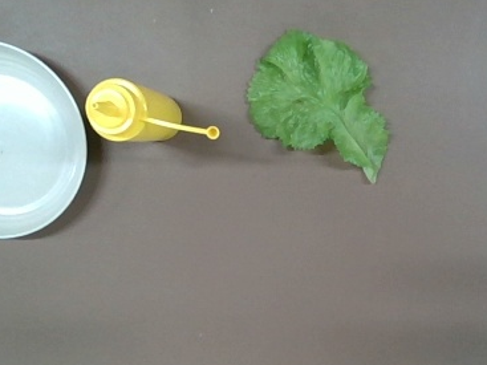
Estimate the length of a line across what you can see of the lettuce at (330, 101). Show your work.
Physical size ≈ 14.3 cm
Endpoints: (256, 70), (386, 125)
Apparent size = √((386 − 256)² + (125 − 70)²) = 141 px
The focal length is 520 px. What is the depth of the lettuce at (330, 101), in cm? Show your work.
Distance = focal length × physical size / apparent size = 520 × 14.3 / 141 = 52.7 cm
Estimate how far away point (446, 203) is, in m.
0.548
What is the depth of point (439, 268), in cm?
56.2
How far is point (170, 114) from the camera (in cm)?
47.1
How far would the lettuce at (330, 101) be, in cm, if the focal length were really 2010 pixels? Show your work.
Distance = focal length × physical size / apparent size = 2010 × 14.3 / 141 = 203.9 cm
